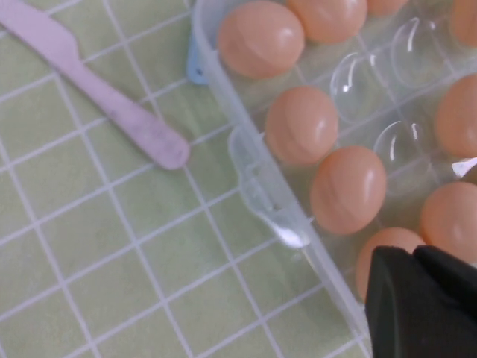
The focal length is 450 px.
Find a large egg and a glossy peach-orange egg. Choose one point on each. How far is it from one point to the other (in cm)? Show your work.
Large egg: pixel (302, 118), depth: about 25.4 cm
Glossy peach-orange egg: pixel (330, 22), depth: about 26.8 cm
Gap across the image: about 6.1 cm
Depth gap = 26.8 - 25.4 = 1.4 cm
Straight-line distance = sqrt(gap across the image^2 + depth gap^2) = sqrt(6.1^2 + 1.4^2) = 6.3 cm
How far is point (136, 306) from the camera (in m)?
0.280
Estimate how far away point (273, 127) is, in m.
0.260
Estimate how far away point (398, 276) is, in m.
0.095
